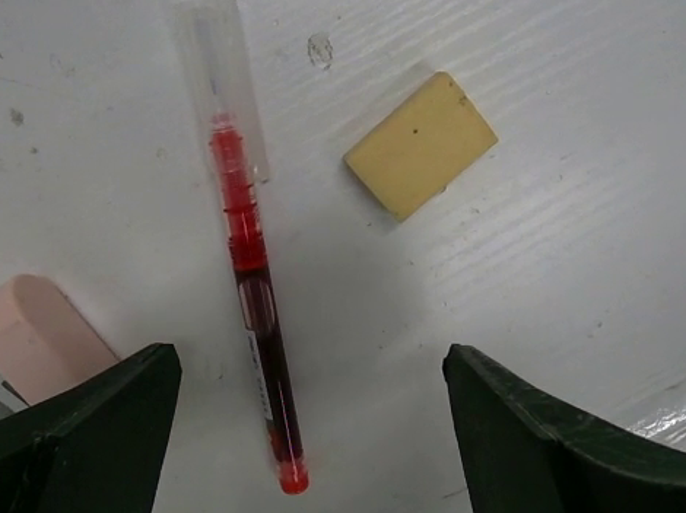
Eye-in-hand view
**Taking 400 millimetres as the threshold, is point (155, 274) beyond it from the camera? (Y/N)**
N.

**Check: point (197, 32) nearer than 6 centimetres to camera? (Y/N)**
N.

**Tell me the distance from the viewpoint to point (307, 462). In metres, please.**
The distance from the camera to point (307, 462) is 0.180 metres.

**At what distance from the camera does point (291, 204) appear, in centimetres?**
The camera is separated from point (291, 204) by 15.5 centimetres.

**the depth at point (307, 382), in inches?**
Measured from the camera, point (307, 382) is 6.7 inches away.

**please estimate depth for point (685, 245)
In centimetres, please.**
In this image, the depth of point (685, 245) is roughly 16.6 centimetres.

